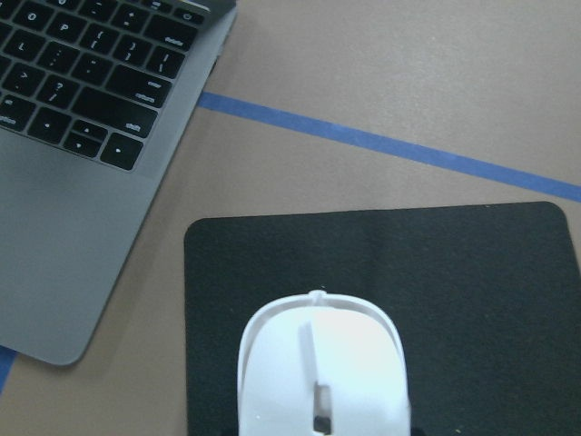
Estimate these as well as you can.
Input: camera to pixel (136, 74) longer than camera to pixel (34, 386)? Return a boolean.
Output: True
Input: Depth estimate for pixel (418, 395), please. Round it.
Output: 20 cm.
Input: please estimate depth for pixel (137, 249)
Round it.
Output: 21 cm.
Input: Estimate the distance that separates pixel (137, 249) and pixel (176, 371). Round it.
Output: 6 cm.
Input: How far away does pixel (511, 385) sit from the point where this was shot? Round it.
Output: 21 cm.
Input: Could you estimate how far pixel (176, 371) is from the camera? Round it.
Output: 19 cm.
